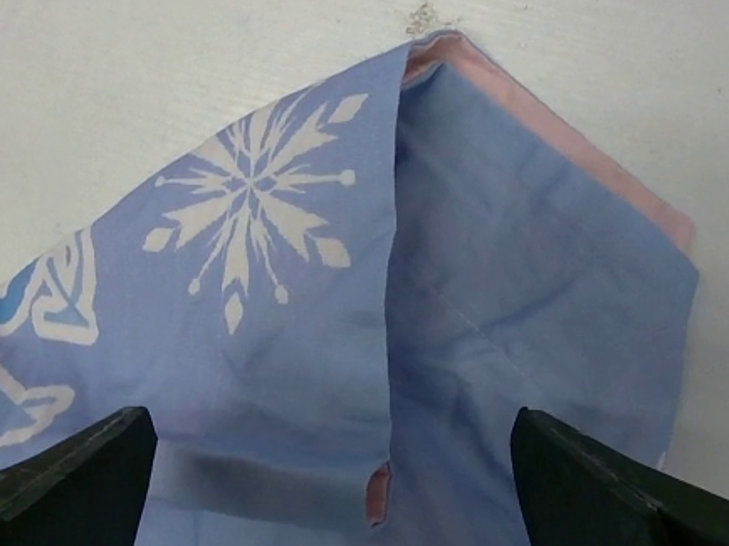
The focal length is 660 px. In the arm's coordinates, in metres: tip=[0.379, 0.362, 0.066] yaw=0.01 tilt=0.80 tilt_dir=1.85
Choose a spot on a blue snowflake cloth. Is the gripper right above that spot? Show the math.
Blue snowflake cloth: pixel (340, 294)
Going straight down, the gripper lands at: (344, 410)
Gap right in the image ≈ -0.002 m
Gap up in the image ≈ 0.028 m
Image right, in the arm's axes = (cos(yaw), sin(yaw)) = (cos(0.01), sin(0.01)) = (1.000, 0.010)
Image up, in the arm's axes = (-sin(yaw), cos(yaw)) = (-0.010, 1.000)
Move = gap right × image right + gap up × image up = -0.002 × (1.000, 0.010) + 0.028 × (-0.010, 1.000) = (-0.002, 0.028) m
Target = tip + move = (0.379, 0.362) + (-0.002, 0.028) = (0.377, 0.390) m
Distance to move = √((-0.002)² + 0.028²) = 0.028 m
Lined up (within 0.02 m)? 0.028 ≥ 0.02, so no
